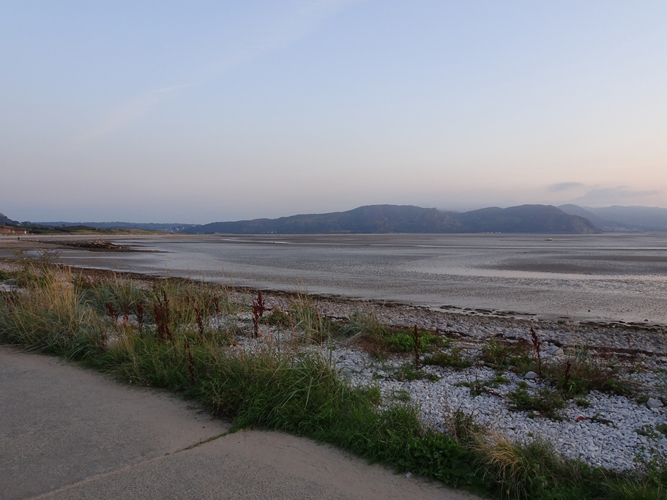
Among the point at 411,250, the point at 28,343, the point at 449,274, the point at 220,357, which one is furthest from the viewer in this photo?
the point at 411,250

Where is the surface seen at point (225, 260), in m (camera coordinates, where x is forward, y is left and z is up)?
(34.23, 7.87, -0.82)

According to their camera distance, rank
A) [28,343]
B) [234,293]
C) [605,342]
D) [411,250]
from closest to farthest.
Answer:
[28,343] < [605,342] < [234,293] < [411,250]

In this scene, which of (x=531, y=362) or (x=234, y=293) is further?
(x=234, y=293)

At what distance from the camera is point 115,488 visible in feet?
11.3

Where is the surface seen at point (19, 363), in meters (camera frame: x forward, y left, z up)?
(6.65, 4.41, -1.60)

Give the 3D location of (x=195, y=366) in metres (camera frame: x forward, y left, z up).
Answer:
(5.68, 1.68, -1.42)

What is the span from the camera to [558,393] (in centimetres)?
529

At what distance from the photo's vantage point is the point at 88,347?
6872 mm

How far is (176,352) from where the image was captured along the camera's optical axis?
238 inches

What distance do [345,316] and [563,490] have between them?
8198 millimetres

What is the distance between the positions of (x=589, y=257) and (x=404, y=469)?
36979 millimetres

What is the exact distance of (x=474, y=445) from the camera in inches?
153

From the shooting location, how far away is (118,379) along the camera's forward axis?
19.2ft

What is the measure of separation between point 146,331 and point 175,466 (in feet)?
12.4

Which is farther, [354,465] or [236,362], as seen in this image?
[236,362]

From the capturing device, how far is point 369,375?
20.0ft

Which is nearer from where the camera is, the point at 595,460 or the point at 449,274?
the point at 595,460

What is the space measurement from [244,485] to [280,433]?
0.96m

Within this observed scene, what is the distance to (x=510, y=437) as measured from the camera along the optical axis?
4.23m

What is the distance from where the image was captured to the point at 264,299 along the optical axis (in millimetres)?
14676

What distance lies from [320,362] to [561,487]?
8.88 ft

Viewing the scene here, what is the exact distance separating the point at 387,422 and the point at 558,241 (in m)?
75.3
